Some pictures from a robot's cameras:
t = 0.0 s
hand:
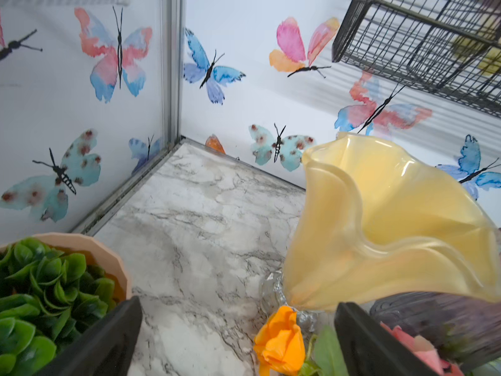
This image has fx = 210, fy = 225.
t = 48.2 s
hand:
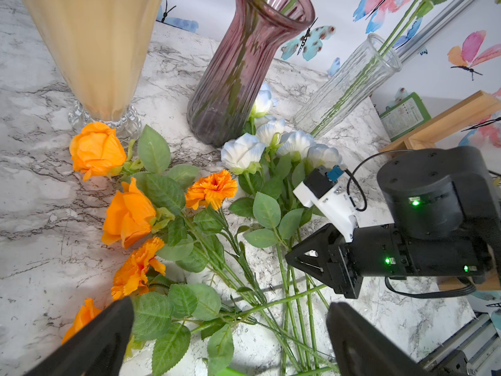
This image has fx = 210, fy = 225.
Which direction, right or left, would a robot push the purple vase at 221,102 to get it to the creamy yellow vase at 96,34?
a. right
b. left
b
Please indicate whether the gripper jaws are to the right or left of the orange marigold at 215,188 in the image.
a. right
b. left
a
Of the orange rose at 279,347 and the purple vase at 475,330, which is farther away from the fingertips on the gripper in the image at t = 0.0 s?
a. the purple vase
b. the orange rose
a
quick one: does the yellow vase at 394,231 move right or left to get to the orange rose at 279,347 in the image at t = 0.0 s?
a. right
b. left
b
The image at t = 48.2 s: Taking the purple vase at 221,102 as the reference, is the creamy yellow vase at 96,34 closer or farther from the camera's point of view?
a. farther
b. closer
b
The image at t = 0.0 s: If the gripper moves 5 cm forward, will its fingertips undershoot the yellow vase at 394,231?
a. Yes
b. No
a
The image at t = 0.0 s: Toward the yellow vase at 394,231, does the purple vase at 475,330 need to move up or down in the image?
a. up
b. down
a
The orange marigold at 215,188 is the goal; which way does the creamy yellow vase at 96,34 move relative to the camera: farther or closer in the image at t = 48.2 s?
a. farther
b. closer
a
